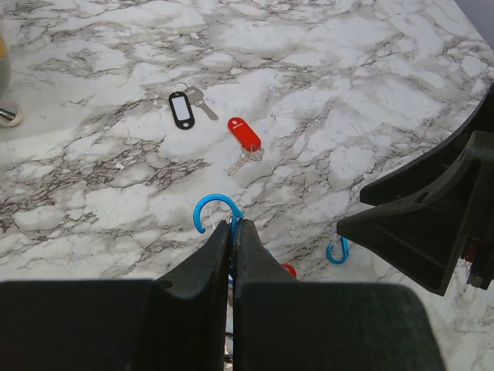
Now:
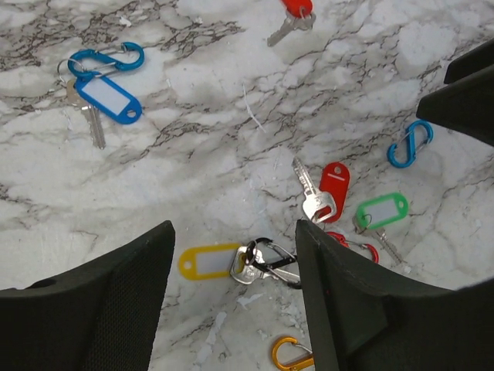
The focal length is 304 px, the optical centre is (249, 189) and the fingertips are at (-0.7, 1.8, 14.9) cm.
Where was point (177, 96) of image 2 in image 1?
[157, 220]
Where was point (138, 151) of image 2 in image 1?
[127, 266]
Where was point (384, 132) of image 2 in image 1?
[322, 235]
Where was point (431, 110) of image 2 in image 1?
[344, 231]
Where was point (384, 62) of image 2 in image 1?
[319, 180]
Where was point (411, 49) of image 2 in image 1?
[340, 167]
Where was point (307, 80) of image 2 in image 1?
[259, 199]
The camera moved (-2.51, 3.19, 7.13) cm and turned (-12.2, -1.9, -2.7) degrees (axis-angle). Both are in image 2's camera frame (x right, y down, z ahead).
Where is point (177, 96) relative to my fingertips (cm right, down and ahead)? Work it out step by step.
Match in image 1: (157, 220)
Lens distortion: small
Corrected for the turn = (157, 220) rotated by (12.2, 1.9, 2.7) degrees = (168, 151)
Shift in y = 151 − 96 = 55 px
Pixels from centre = 151 − 189 = -38 px
Depth = (focal length × move down − pixels from centre × move ahead) ÷ shift = (304 × 3.19 − (-38) × 7.13) ÷ 55 = (969.76 − (-270.94)) ÷ 55 = 1240.7 ÷ 55 = 22.6 cm
Right of the camera = (x − centre x) × depth ÷ focal length = (177 − 249) × 22.6 ÷ 304 = -5.4 cm
Down from the camera = (y − centre y) × depth ÷ focal length = (96 − 189) × 22.6 ÷ 304 = -6.9 cm
From the fingertips = (right, down, depth) − fingertips = (-5.4, -6.9, 22.6) − (-0.7, 1.8, 14.9) = (-4.7, -8.7, 7.7) cm
Between the fingers? no
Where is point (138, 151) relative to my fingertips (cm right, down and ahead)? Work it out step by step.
Match in image 1: (127, 266)
Lens distortion: small
Corrected for the turn = (127, 266) rotated by (12.2, 1.9, 2.7) degrees = (140, 194)
Shift in y = 194 − 151 = 43 px
Pixels from centre = 194 − 189 = 5 px
Depth = (focal length × move down − pixels from centre × move ahead) ÷ shift = (304 × 3.19 − 5 × 7.13) ÷ 43 = (969.76 − 35.65) ÷ 43 = 934.11 ÷ 43 = 21.7 cm
Right of the camera = (x − centre x) × depth ÷ focal length = (138 − 249) × 21.7 ÷ 304 = -7.9 cm
Down from the camera = (y − centre y) × depth ÷ focal length = (151 − 189) × 21.7 ÷ 304 = -2.7 cm
From the fingertips = (right, down, depth) − fingertips = (-7.9, -2.7, 21.7) − (-0.7, 1.8, 14.9) = (-7.2, -4.5, 6.8) cm
Between the fingers? no
